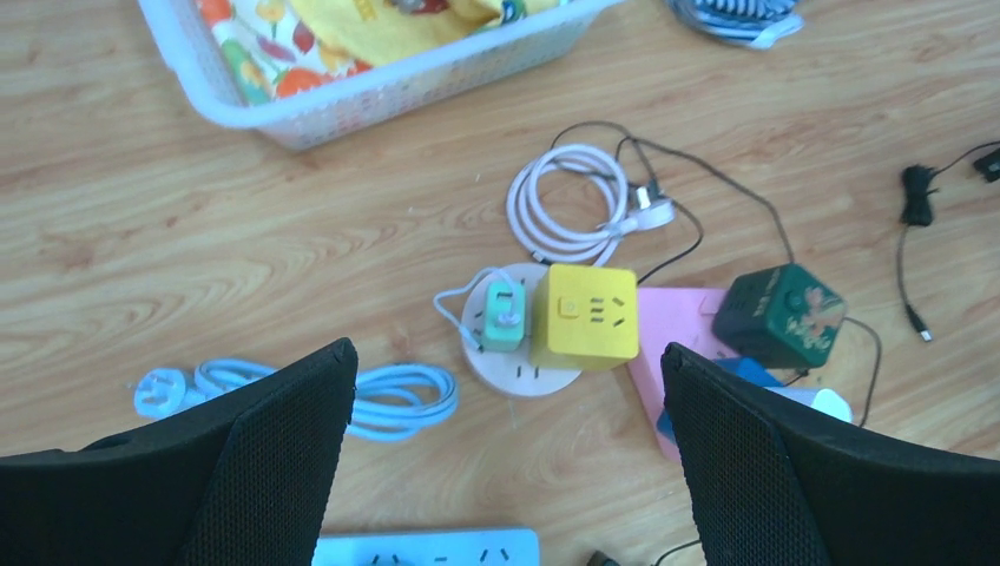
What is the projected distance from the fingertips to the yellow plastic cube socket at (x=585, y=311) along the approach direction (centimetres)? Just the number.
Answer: 12
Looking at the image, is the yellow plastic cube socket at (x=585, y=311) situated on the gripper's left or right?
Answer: right
